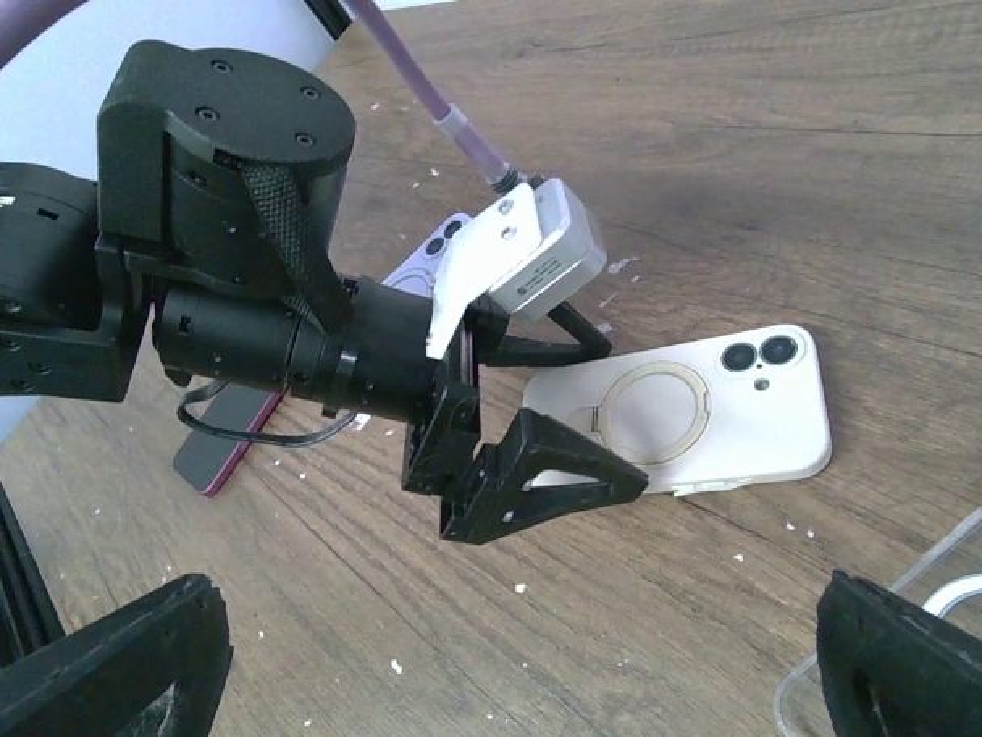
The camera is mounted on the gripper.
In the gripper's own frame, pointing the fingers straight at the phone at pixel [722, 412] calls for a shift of 92 millimetres right and 61 millimetres down.
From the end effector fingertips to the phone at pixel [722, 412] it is 217 millimetres.
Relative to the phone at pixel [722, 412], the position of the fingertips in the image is lower.
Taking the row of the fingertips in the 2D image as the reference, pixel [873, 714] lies below it.
